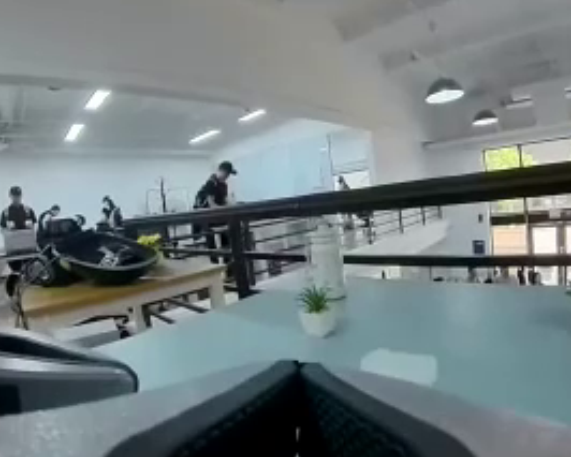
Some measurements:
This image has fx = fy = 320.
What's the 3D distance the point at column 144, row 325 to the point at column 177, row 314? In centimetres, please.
About 28.7 cm.
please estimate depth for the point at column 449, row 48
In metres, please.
About 4.578 m.
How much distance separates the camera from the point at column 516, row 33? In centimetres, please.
About 380.5 cm.
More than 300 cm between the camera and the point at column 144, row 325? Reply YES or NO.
NO.
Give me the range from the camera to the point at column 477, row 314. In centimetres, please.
About 54.0 cm.
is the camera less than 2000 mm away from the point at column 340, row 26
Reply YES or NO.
NO.
